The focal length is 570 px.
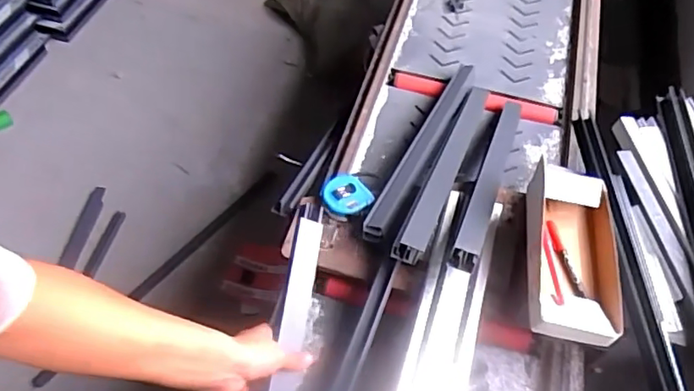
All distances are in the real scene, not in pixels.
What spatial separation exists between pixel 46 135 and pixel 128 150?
0.271 metres

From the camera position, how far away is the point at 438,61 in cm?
111.5

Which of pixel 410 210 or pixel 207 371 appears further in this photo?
pixel 410 210

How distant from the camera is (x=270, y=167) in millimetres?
1831

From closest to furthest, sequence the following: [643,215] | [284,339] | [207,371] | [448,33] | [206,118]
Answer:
[207,371] → [284,339] → [643,215] → [448,33] → [206,118]

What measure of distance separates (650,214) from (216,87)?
62.37 inches

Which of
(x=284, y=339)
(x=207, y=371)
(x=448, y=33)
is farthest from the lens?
(x=448, y=33)

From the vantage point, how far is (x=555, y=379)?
0.757 metres

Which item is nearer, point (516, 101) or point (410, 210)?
point (410, 210)

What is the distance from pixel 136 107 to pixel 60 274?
5.225ft

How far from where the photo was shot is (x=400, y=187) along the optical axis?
2.837ft

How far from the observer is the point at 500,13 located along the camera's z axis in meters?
1.207

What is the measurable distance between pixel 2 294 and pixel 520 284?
601mm

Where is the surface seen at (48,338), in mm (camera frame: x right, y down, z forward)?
(-249, 120, 474)

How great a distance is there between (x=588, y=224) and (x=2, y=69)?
1922 millimetres

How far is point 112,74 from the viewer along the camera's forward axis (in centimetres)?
200.2

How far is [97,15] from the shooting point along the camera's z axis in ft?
7.053

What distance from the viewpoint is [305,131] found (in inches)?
73.67

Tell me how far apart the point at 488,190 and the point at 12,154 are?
165.9 centimetres

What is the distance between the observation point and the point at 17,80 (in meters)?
1.951

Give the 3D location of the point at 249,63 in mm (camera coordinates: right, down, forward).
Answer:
(-357, -480, 2076)

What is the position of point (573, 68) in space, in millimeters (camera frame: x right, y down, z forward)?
(445, -250, 1118)

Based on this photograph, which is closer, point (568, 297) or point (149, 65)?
point (568, 297)
